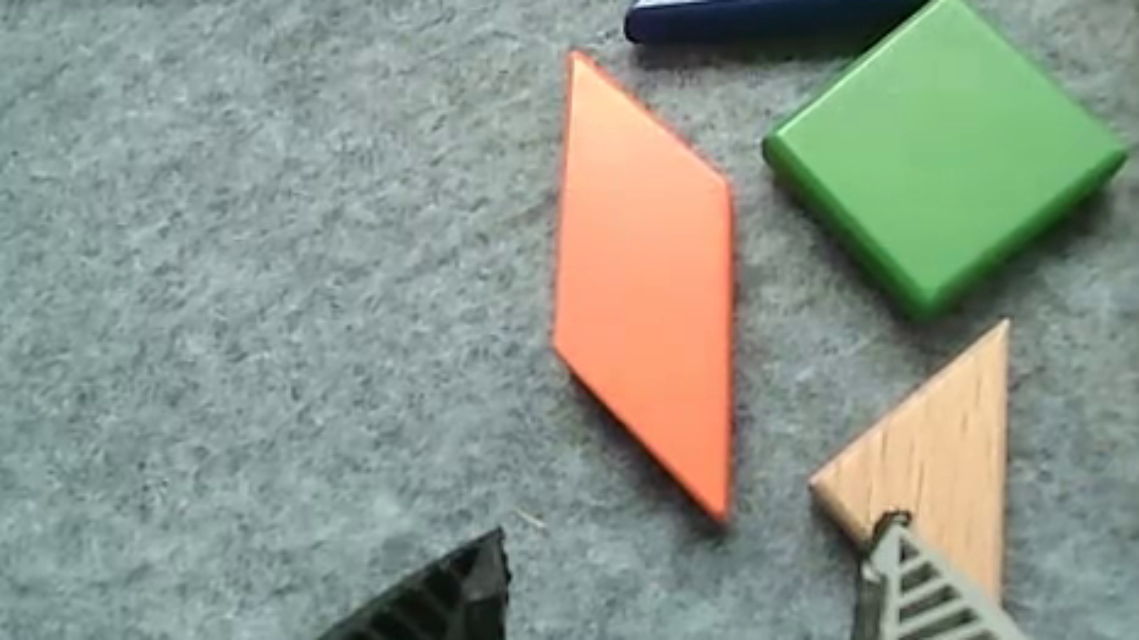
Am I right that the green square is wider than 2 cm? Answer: Yes
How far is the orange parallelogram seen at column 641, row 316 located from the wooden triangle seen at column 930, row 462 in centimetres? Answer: 4.4 cm
